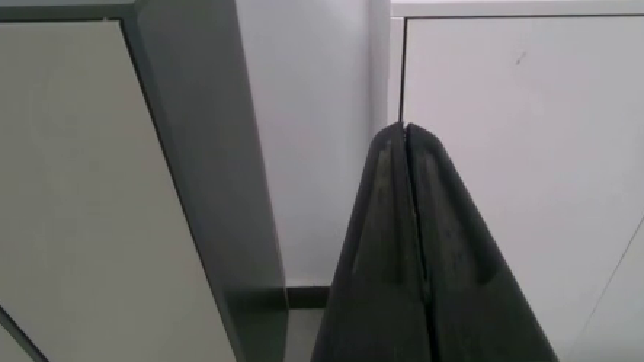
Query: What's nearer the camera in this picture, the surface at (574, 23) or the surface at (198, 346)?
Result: The surface at (574, 23).
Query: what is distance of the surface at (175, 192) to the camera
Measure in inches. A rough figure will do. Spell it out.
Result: Seventeen inches.
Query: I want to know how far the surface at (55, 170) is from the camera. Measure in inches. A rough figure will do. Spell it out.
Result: Seventeen inches.
